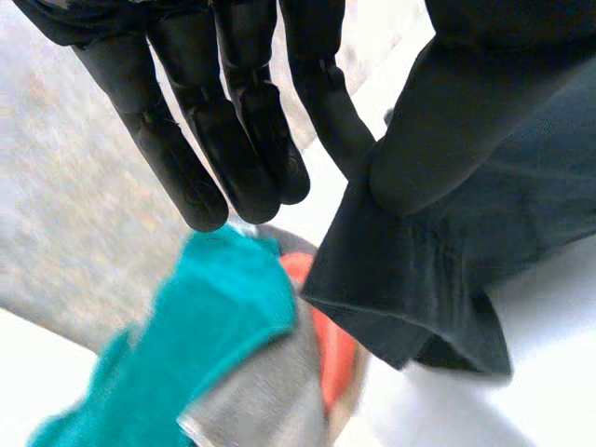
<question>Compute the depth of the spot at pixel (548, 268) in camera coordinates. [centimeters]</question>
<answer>28.3</answer>
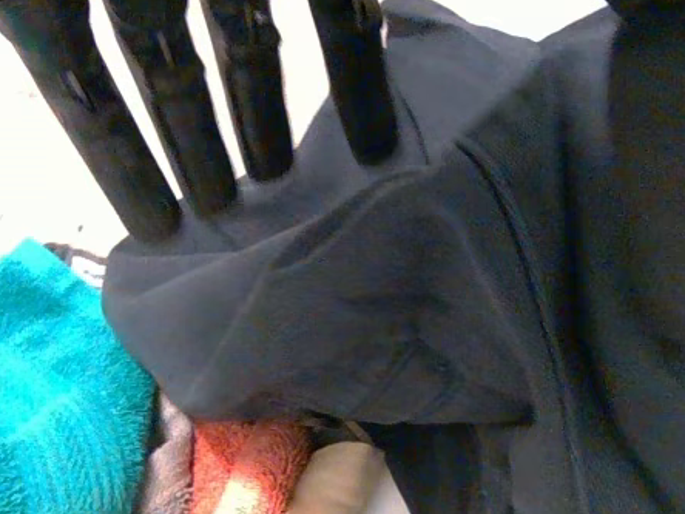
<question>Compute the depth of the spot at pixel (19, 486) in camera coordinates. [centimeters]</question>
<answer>19.1</answer>
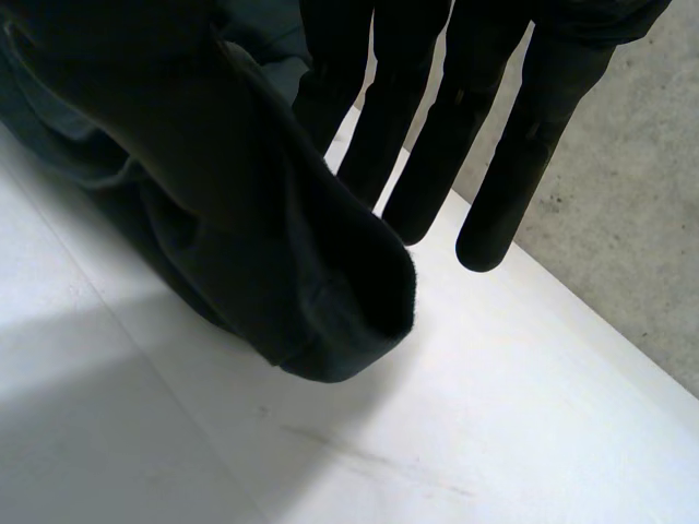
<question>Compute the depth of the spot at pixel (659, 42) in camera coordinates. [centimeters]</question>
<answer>47.9</answer>
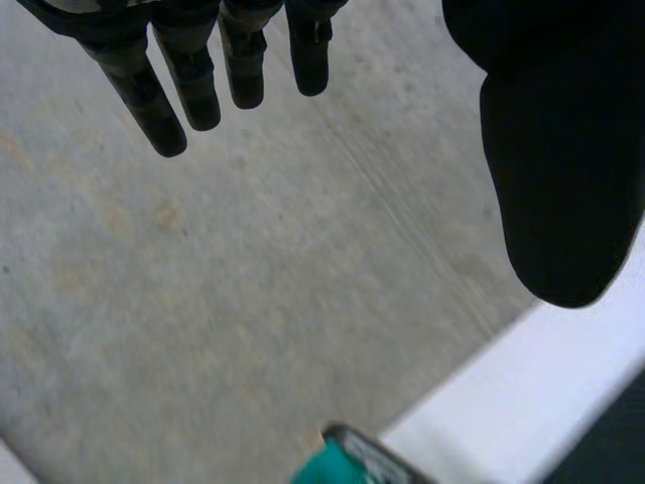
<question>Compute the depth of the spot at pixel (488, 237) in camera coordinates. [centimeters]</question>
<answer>55.3</answer>
